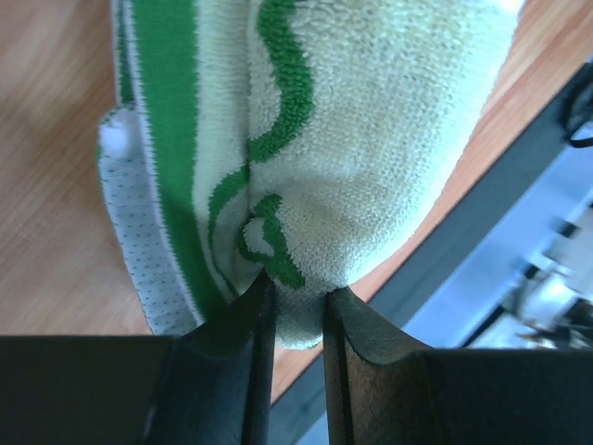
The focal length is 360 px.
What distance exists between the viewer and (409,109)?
0.281ft

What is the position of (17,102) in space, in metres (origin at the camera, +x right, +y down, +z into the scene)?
(-0.064, -0.028, 0.080)

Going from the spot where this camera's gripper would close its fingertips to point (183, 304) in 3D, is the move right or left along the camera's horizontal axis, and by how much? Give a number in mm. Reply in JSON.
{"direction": "left", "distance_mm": 38}

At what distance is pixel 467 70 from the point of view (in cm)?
8.3

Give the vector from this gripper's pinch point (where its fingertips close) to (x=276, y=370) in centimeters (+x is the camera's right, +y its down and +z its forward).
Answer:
(-1.7, 8.2, 10.5)

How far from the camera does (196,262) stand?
112mm

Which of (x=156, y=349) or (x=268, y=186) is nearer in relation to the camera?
(x=156, y=349)

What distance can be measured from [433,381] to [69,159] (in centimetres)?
9.9

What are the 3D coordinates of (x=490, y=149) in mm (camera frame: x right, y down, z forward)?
(140, -56, 268)

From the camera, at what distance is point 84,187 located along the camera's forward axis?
0.329ft

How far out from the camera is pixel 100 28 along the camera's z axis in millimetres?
82

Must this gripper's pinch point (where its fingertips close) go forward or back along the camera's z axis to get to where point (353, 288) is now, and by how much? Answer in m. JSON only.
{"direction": "forward", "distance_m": 0.107}

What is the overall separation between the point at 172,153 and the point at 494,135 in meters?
0.24

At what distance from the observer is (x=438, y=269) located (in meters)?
0.34

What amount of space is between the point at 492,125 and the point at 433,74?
197 millimetres

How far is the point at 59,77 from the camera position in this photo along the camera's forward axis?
8.3 cm

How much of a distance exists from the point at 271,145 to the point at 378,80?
0.03 m

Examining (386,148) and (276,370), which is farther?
(276,370)

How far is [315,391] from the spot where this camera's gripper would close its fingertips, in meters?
0.22

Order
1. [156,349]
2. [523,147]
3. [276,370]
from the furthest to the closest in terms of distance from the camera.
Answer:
[523,147] → [276,370] → [156,349]

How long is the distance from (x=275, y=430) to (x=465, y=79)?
326 millimetres

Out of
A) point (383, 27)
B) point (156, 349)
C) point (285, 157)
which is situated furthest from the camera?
point (285, 157)

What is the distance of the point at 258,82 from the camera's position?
0.09 m

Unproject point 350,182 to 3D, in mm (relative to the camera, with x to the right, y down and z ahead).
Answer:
(13, -11, 97)

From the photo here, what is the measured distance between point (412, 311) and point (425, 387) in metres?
0.35

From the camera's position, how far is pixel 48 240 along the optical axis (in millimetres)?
102

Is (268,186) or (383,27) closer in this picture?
(383,27)
